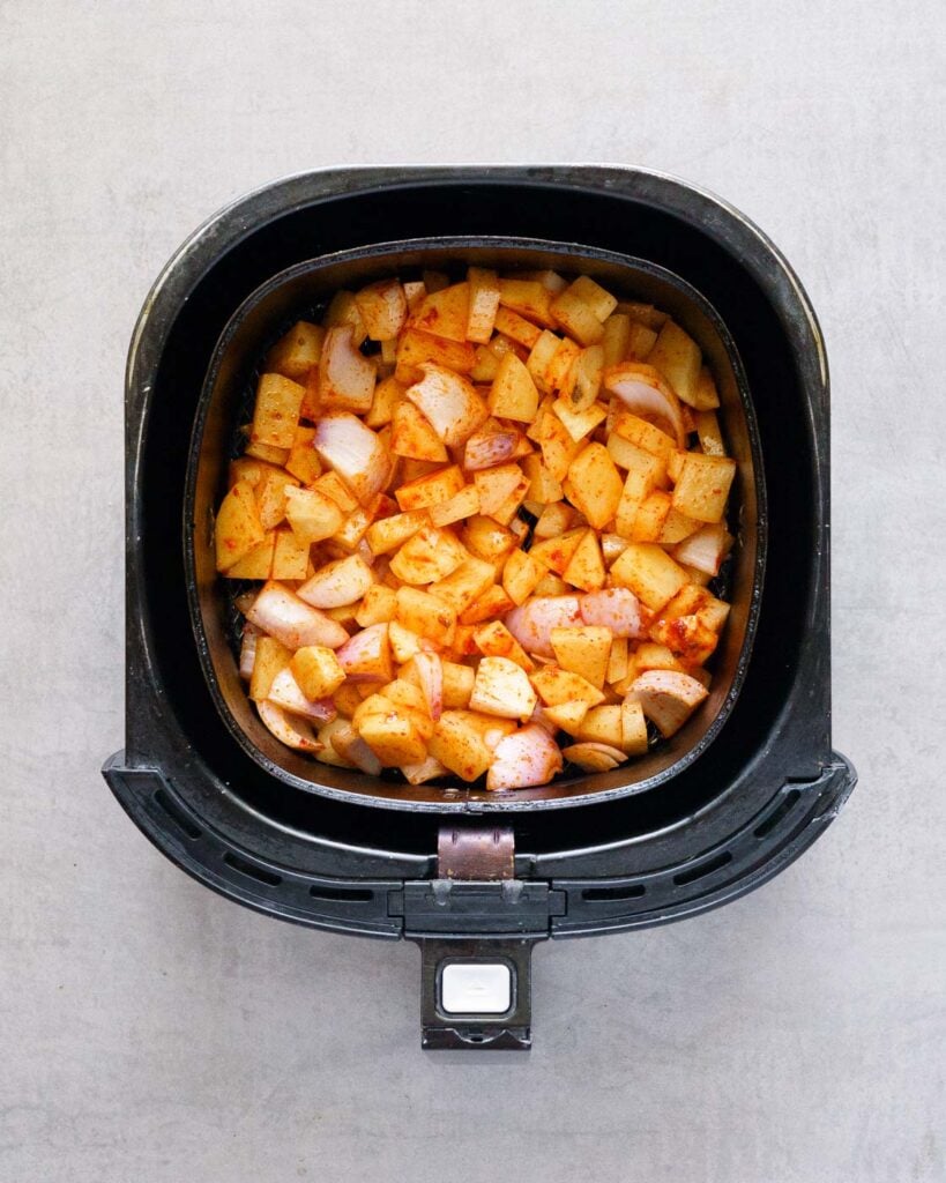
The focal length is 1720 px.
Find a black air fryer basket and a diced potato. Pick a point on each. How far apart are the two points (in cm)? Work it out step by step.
Black air fryer basket: at (464, 830), depth: about 60.5 cm
Diced potato: at (237, 526), depth: about 63.2 cm
Offset in the image plane: about 13.7 cm
Depth offset = 63.2 - 60.5 = 2.7 cm
Straight-line distance = sqrt(offset in the image plane^2 + depth offset^2) = sqrt(13.7^2 + 2.7^2) = 14.0 cm
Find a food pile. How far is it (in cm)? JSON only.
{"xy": [478, 530], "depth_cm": 64.4}
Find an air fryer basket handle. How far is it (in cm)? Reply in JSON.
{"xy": [477, 992], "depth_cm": 59.8}
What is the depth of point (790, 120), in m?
0.674
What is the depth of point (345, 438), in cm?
63.6
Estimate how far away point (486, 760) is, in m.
0.629
